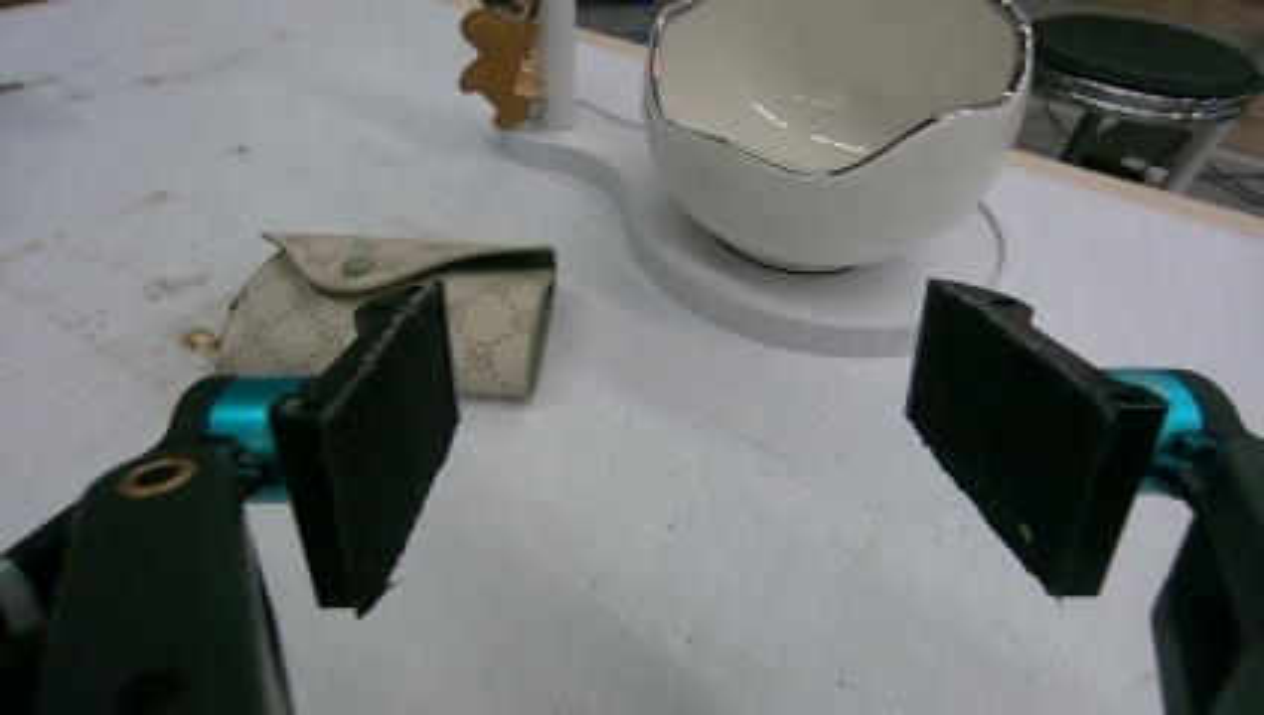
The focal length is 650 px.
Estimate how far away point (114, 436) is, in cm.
19.8
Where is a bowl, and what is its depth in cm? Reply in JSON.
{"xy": [836, 108], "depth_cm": 28.4}
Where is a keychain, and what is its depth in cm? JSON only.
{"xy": [502, 75], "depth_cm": 31.1}
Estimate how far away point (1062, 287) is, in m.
0.283
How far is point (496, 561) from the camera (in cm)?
17.6
